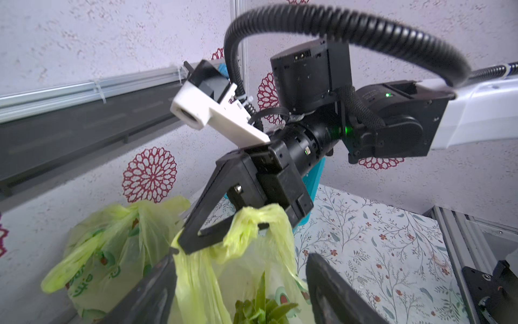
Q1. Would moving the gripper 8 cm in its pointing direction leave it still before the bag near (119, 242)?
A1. yes

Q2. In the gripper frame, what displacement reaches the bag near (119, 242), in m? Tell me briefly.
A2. You'd move 0.193 m left, 0.141 m down and 0.132 m forward.

